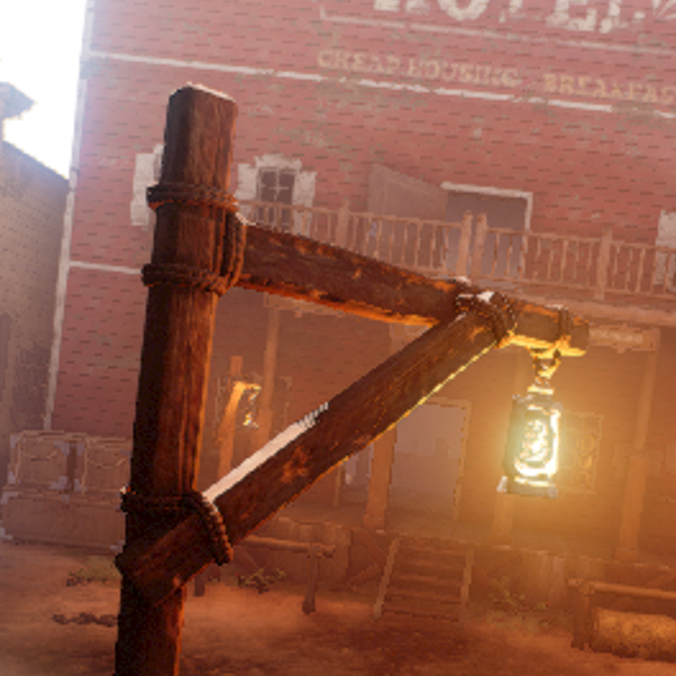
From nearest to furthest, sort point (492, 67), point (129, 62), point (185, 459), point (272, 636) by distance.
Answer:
point (185, 459) → point (272, 636) → point (492, 67) → point (129, 62)

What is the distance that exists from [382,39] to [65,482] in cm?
994

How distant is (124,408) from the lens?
1672 cm

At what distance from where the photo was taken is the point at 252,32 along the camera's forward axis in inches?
677

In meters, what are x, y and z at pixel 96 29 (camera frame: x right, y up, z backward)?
(-4.43, 5.67, -17.78)

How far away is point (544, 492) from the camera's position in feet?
9.72

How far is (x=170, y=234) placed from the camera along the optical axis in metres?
2.39

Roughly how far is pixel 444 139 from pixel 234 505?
1471 centimetres

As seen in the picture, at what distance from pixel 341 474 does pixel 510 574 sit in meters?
4.37

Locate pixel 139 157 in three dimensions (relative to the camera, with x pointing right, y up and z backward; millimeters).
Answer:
(-3636, 3263, -17245)

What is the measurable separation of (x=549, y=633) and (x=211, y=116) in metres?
10.1

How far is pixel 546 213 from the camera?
51.4ft

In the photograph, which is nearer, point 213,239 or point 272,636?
point 213,239

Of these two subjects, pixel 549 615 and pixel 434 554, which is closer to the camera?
pixel 549 615

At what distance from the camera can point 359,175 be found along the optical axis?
16440 millimetres

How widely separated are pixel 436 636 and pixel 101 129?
39.7ft

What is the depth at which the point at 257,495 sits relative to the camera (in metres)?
2.34

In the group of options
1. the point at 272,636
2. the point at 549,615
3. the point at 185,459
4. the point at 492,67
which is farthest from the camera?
the point at 492,67

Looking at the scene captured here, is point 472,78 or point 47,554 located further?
point 472,78

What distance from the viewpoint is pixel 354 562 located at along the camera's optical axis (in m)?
12.8

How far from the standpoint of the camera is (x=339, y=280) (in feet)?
8.65

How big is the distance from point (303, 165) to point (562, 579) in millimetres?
9265

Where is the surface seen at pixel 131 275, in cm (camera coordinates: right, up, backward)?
(-385, 105, -1703)
